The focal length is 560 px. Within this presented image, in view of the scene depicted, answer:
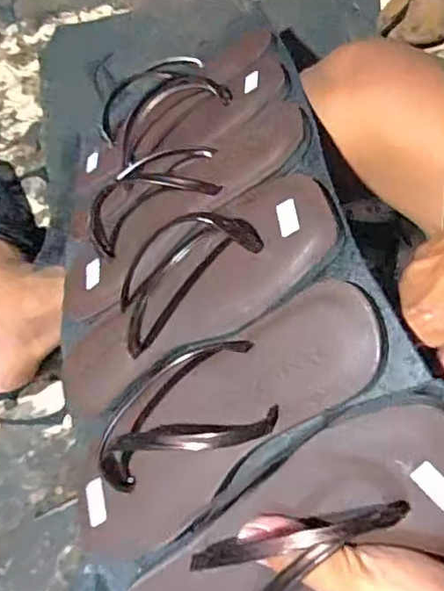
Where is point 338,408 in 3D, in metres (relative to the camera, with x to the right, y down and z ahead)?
(0.062, 0.057, 0.304)

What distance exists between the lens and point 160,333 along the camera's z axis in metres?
0.391

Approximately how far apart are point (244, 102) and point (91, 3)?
1.297ft

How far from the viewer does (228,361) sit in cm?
35.0

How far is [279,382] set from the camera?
32.7 cm

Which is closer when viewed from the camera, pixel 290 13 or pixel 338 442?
pixel 338 442

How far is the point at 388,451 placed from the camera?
29.6 centimetres

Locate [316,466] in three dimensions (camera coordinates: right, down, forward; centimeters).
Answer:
(5.2, 8.7, 31.6)

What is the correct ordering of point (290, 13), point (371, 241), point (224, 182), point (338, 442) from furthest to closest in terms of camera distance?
point (290, 13) > point (371, 241) > point (224, 182) > point (338, 442)

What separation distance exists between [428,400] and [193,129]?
0.293 m

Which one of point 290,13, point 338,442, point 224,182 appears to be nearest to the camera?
point 338,442

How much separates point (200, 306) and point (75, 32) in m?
0.481

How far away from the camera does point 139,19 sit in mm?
667

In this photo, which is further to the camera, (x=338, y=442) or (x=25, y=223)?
(x=25, y=223)

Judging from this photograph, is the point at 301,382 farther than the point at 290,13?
No

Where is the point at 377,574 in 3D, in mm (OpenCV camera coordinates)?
(78, 133, 298)

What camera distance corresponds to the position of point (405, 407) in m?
0.291

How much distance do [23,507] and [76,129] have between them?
38.2cm

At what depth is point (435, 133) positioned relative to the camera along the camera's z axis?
36.3 cm

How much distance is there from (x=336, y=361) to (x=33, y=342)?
0.328 m

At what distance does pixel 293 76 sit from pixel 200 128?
0.089 metres

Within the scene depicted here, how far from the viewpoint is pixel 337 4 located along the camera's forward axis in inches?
24.21

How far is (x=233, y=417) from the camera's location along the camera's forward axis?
13.49 inches
